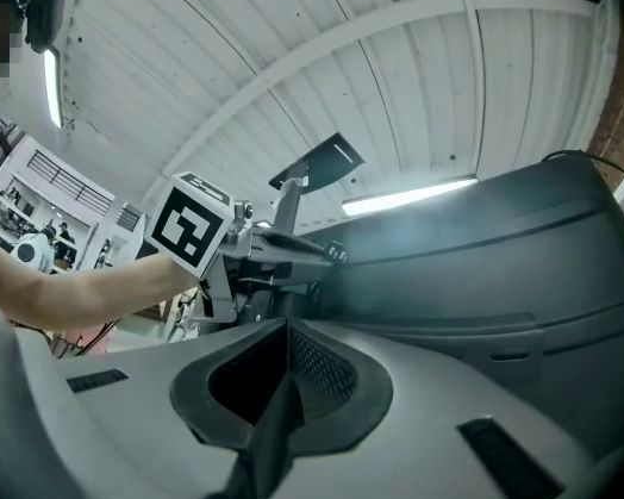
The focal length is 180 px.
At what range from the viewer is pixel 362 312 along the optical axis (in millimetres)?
261

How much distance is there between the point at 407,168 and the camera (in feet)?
5.39

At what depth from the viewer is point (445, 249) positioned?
0.23 m

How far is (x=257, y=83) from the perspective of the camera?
0.91m

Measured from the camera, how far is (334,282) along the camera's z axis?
0.33 metres

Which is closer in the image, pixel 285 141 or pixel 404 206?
pixel 404 206

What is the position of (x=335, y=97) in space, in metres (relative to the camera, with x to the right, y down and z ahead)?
(0.203, -1.123, 1.078)

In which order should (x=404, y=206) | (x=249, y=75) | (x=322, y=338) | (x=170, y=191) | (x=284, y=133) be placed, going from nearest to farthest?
(x=322, y=338) → (x=170, y=191) → (x=404, y=206) → (x=249, y=75) → (x=284, y=133)

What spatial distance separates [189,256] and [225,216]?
4.8cm

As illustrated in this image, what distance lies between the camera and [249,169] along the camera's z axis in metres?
1.88

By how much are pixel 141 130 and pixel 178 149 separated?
0.51 meters

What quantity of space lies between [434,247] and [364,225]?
15.5 cm

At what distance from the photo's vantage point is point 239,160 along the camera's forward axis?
173.5cm

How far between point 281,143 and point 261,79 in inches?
25.94

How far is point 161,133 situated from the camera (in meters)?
1.33

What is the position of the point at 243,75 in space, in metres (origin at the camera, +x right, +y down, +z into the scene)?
(-0.476, -1.280, 0.920)

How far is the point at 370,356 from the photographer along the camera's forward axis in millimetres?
69

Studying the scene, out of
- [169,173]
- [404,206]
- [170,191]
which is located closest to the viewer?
[170,191]

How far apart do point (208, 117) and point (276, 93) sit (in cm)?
70.7

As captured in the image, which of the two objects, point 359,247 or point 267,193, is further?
point 267,193

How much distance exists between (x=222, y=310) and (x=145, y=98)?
2.19 m

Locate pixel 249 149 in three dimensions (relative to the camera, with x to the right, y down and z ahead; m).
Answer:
(-0.626, -1.019, 1.599)

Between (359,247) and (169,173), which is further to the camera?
(169,173)
